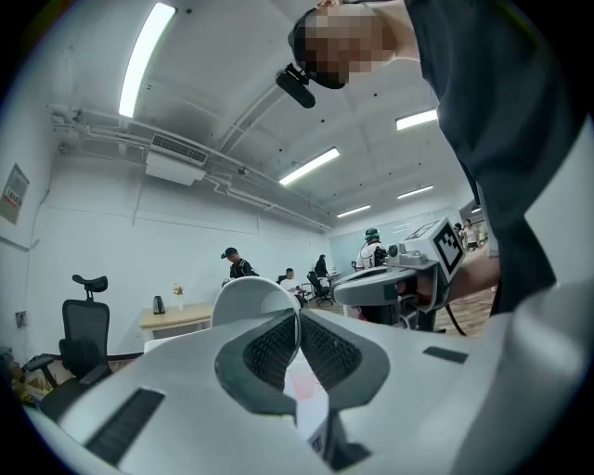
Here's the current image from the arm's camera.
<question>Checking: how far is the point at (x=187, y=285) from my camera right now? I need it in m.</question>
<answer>The camera is 1.998 meters from the point at (x=187, y=285).</answer>
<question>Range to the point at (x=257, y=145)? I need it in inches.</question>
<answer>It's roughly 96.5 inches from the lens.</answer>
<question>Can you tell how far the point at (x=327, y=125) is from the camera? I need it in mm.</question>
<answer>Looks like 2165 millimeters.</answer>
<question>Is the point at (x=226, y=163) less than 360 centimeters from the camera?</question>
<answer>yes</answer>
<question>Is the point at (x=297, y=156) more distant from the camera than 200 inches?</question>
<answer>no</answer>
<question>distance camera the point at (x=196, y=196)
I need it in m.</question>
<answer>The camera is 2.357 meters from the point at (x=196, y=196).</answer>
